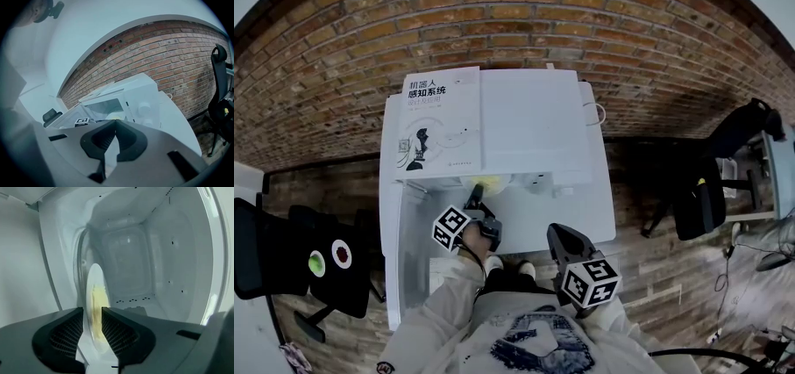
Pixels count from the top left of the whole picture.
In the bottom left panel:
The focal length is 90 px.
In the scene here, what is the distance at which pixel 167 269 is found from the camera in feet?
0.86

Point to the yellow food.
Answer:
(97, 302)

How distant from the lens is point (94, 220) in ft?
0.56

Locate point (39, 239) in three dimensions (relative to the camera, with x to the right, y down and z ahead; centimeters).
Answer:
(-11.5, -6.0, 8.6)

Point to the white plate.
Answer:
[94, 289]

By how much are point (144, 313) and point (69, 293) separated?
25.4 centimetres

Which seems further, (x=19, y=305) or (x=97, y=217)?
(x=97, y=217)

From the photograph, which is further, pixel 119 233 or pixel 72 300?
pixel 119 233

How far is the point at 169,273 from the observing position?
25.6 centimetres

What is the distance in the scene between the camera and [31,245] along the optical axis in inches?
2.92

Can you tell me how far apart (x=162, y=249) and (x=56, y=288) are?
0.940 feet

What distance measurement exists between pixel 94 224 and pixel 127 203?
98 millimetres

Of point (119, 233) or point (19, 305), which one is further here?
point (119, 233)

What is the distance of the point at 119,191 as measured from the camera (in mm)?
97

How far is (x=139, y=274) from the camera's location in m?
0.35

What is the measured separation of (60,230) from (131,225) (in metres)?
0.27

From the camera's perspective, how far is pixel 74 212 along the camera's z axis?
97mm

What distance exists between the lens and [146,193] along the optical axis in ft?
0.36

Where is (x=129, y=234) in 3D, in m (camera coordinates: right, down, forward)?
(0.052, -0.165, 0.295)
